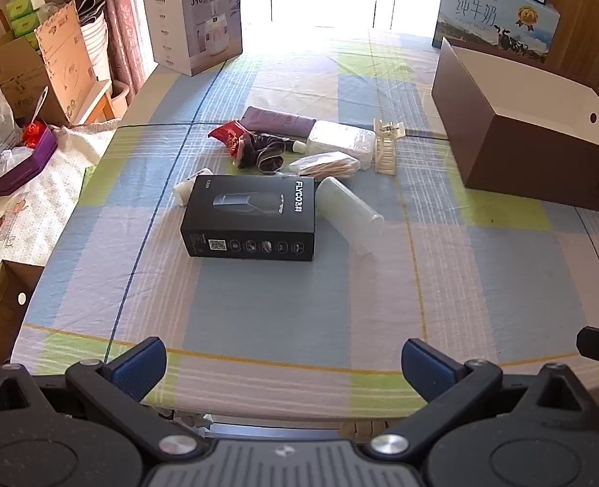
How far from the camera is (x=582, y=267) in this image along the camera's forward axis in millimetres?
371

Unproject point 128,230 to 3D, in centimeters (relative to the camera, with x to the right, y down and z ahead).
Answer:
(-19.5, -1.6, 38.2)

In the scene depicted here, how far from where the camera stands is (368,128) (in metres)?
0.513

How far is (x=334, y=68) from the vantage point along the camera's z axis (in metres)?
0.629

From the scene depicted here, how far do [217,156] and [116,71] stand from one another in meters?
1.548

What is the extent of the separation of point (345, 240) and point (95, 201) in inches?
12.39

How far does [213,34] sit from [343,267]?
1.644 ft

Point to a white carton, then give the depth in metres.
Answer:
(195, 23), 0.526 metres

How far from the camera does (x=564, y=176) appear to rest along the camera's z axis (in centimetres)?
39.8

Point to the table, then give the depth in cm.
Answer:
[272,304], 33.3 cm

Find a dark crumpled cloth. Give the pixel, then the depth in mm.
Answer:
(265, 152), 413 mm

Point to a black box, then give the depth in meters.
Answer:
(250,218), 0.338 meters

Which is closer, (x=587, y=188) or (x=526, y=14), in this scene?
(x=587, y=188)

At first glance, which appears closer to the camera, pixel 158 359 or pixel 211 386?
pixel 158 359

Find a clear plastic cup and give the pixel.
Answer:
(350, 214)

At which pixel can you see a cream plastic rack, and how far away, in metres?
(387, 151), 0.438 metres

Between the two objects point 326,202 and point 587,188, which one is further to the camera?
point 587,188

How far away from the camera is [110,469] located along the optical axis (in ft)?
0.154

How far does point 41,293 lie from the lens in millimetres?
323

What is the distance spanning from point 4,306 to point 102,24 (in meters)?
1.348

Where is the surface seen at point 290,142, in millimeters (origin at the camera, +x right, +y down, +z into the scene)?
(-11, -134, 469)

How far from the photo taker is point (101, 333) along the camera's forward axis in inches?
11.89

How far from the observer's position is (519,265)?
0.370m
